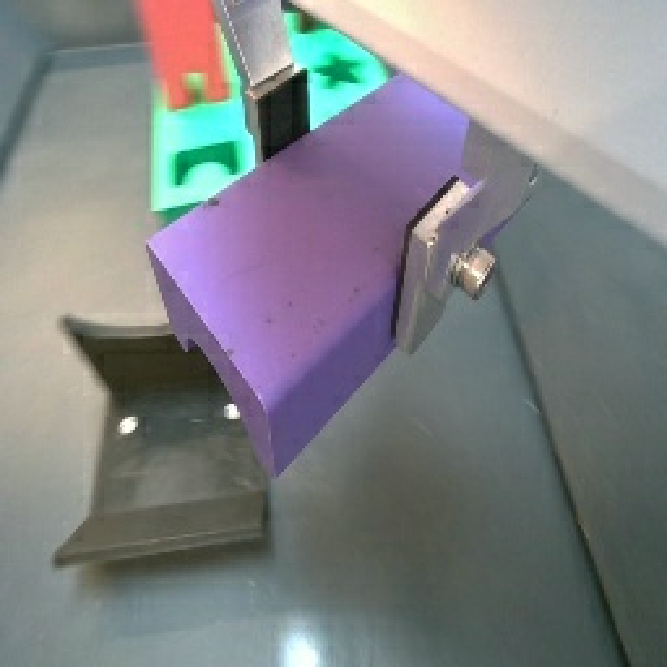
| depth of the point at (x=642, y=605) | 23.0 centimetres. |
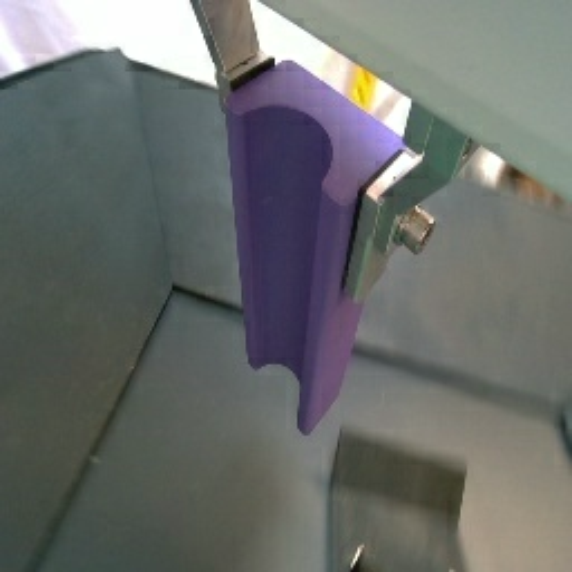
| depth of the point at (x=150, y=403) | 33.4 centimetres. |
